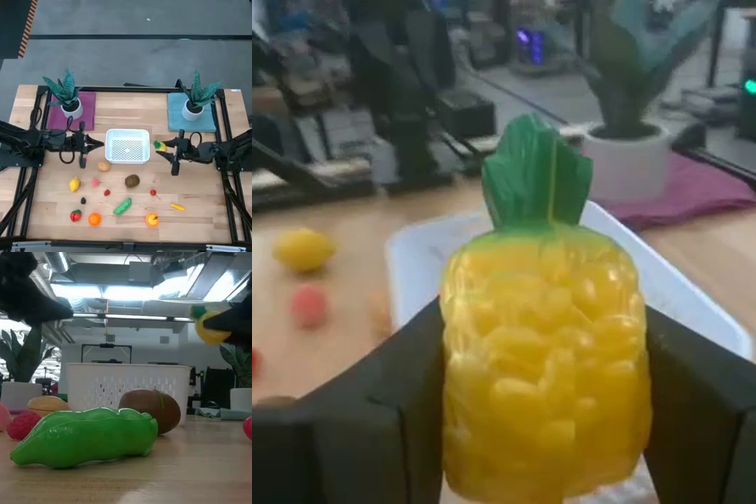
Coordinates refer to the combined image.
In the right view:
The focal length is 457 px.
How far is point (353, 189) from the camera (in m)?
0.637
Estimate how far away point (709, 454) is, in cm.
6.4
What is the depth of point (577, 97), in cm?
416.5
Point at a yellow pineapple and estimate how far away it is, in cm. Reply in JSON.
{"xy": [545, 367], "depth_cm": 8.0}
